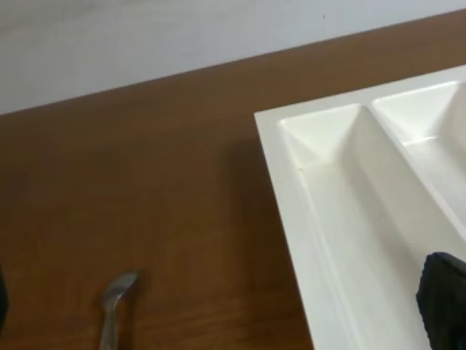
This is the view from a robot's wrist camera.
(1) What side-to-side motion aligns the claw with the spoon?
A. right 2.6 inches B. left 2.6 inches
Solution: B.
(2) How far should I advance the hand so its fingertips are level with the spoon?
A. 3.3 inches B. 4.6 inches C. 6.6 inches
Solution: C.
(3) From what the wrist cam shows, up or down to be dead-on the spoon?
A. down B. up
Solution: A.
